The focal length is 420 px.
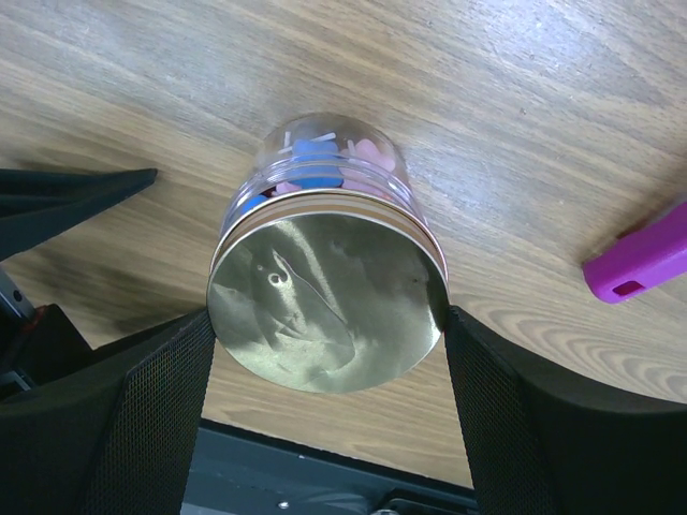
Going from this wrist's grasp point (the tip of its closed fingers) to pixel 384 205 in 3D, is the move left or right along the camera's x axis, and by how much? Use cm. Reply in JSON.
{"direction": "right", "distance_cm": 1.8}

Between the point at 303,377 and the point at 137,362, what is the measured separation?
0.220 feet

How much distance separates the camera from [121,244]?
0.755ft

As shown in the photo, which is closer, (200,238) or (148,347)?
(148,347)

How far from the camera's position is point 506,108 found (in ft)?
0.61

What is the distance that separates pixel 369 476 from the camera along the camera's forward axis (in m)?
0.38

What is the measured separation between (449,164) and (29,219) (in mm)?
179

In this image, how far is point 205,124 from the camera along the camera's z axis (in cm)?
19.1

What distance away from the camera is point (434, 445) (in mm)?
345

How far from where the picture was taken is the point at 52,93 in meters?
0.18

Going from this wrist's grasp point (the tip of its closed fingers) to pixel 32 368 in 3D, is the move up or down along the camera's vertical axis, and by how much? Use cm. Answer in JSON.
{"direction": "down", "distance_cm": 3.1}

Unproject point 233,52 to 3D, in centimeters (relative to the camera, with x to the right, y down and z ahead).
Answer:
(-4.7, -8.6, 17.3)

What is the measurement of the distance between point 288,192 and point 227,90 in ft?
0.27

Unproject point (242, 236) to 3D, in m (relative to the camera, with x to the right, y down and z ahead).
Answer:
(-0.031, -0.007, 0.124)

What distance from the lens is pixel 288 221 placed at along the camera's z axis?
0.12 m

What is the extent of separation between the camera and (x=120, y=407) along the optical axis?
8.5 centimetres

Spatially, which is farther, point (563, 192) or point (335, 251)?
point (563, 192)

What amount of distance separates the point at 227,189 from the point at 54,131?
8.2 cm

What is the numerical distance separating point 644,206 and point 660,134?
3.8cm

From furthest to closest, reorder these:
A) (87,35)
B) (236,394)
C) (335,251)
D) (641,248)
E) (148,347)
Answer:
(236,394), (641,248), (87,35), (335,251), (148,347)

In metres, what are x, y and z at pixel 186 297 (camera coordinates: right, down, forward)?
(-0.096, 0.023, 0.253)

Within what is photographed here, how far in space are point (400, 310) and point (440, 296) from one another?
0.01m

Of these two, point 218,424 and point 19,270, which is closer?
point 19,270

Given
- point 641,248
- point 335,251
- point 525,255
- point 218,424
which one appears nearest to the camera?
point 335,251

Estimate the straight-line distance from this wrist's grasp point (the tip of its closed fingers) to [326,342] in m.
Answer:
0.01

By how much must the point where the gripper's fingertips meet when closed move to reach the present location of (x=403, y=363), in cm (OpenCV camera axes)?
(2.6, 1.7, 0.1)

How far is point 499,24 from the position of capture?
0.547ft
